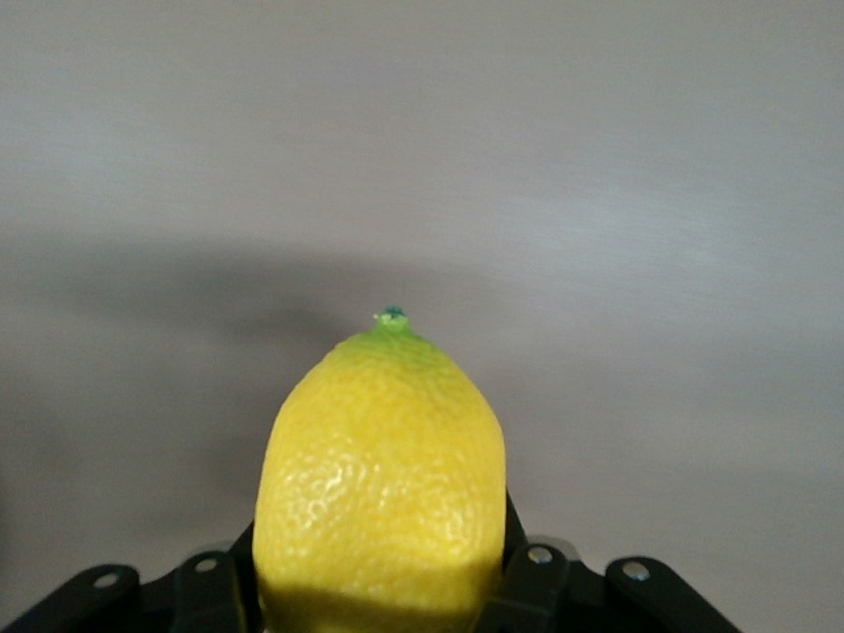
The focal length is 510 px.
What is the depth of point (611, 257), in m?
0.21
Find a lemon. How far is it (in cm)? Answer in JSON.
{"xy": [379, 537], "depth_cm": 9.6}
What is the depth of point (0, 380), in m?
0.23
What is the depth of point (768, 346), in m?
0.22
